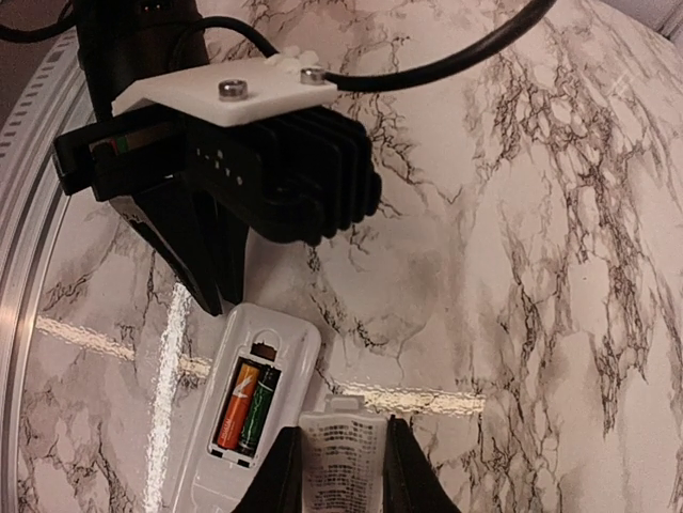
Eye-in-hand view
What's the depth of the surface at (539, 371) in this frame?
A. 8 in
B. 4 in
C. 15 in
D. 29 in
A. 8 in

Report the depth value at the surface at (441, 117).
A. 3 in
B. 10 in
C. 17 in
D. 6 in
B. 10 in

What's the distance between the surface at (287, 72) and the surface at (441, 117)?
A. 10 in
B. 7 in
C. 5 in
B. 7 in

How far does the camera sit from the surface at (287, 72)?
A. 2 in
B. 4 in
B. 4 in

The surface at (383, 170) — depth?
A. 15 in
B. 3 in
C. 9 in
D. 5 in
C. 9 in

Depth ordering question: the surface at (173, 68) in front of the surface at (322, 350) relative to the camera?
A. Yes
B. No
A. Yes

I want to know how far the surface at (539, 371) is from the surface at (317, 324).
A. 12 in
B. 1 in
C. 5 in
D. 3 in
C. 5 in

